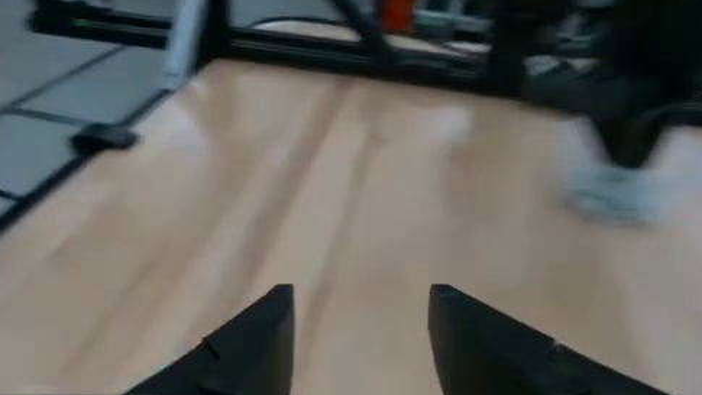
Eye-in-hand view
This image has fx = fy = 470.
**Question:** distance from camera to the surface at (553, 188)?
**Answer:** 41.4 centimeters

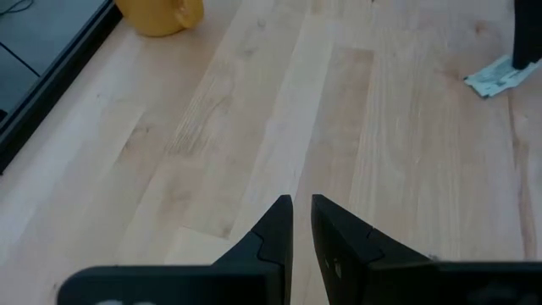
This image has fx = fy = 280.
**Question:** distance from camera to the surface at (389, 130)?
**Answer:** 27.3 centimeters

